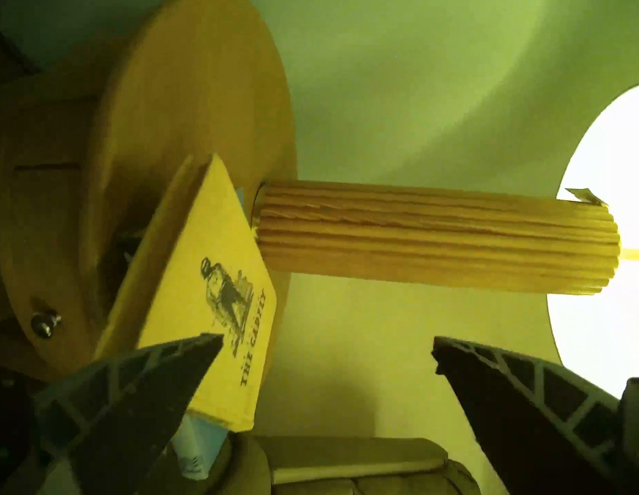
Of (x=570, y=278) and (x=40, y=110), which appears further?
(x=570, y=278)

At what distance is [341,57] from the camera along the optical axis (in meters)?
0.58

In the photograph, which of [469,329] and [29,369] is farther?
[469,329]

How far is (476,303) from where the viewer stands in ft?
3.84

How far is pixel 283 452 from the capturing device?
2.214 ft

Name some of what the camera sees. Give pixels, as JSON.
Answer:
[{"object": "yellow book", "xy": [206, 293]}]

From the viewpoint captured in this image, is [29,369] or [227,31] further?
[29,369]

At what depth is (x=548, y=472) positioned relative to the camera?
56mm

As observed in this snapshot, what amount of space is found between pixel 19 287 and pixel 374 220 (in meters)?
0.33

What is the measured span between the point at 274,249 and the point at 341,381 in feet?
2.90

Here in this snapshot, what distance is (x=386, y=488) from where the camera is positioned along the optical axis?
63.1cm

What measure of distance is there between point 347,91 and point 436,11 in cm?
24.2

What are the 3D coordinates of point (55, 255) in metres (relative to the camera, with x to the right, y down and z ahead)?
(-0.174, 0.005, 0.202)

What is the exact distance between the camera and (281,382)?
1.15 meters

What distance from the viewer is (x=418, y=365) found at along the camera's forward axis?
1132mm

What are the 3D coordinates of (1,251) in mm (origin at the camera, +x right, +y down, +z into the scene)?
(-236, 2, 213)

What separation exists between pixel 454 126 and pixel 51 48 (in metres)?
0.88

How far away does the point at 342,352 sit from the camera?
116.7cm
